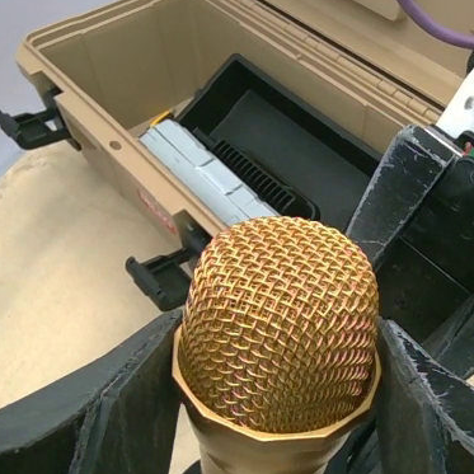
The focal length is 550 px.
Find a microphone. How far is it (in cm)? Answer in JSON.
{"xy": [276, 364], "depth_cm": 11.0}
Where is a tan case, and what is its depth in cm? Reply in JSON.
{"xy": [287, 4], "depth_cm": 60.3}
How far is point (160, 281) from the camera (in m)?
0.431
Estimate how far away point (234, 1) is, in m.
0.641
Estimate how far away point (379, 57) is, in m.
0.544
